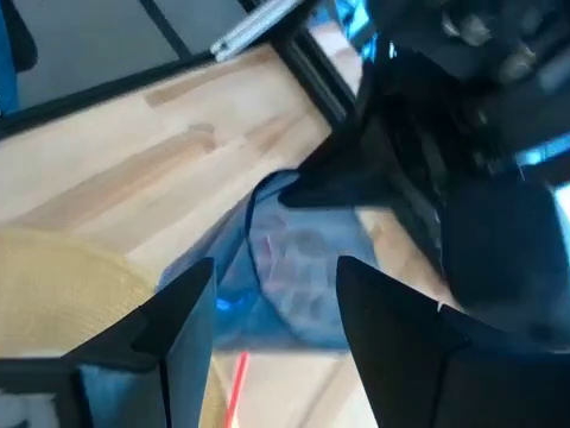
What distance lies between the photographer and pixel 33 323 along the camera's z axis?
27.5cm

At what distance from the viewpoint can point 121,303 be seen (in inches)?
12.54

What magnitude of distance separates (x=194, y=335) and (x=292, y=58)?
0.549 m

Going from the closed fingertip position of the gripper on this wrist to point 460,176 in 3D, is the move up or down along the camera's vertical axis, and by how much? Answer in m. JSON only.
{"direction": "up", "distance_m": 0.032}

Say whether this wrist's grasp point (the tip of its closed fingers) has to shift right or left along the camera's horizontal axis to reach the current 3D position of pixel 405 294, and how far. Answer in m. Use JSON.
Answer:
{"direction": "right", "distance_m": 0.025}

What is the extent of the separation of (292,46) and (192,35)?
154 millimetres

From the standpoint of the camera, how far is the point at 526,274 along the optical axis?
110 millimetres

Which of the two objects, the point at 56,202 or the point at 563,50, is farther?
the point at 56,202

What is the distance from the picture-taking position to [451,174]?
0.154 metres

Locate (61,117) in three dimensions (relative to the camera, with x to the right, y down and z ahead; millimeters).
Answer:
(-210, -91, 344)

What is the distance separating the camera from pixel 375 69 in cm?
18.1

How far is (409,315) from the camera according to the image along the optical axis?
0.075m

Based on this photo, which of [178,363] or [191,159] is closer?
[178,363]

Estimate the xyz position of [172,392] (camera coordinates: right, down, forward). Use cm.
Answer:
(-1.8, 2.9, 6.1)

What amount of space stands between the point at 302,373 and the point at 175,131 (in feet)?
0.950

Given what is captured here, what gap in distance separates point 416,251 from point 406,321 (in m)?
0.543

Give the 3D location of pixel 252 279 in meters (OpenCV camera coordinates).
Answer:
(-0.013, 0.026, 0.156)

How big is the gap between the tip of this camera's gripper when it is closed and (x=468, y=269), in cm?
5.2

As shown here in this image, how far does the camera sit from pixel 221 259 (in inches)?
6.56

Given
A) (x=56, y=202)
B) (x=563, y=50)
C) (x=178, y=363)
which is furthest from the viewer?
(x=56, y=202)

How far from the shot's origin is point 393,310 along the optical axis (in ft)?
0.255

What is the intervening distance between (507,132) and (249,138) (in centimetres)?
35.3

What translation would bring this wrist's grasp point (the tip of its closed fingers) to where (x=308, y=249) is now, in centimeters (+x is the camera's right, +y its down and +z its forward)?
(1.1, 0.0, 9.4)

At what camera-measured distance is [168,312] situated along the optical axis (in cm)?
7.1

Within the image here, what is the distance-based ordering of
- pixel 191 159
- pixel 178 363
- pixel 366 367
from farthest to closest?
pixel 191 159 > pixel 366 367 > pixel 178 363

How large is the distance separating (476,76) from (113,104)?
34.8cm

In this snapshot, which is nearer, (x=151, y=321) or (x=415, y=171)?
(x=151, y=321)
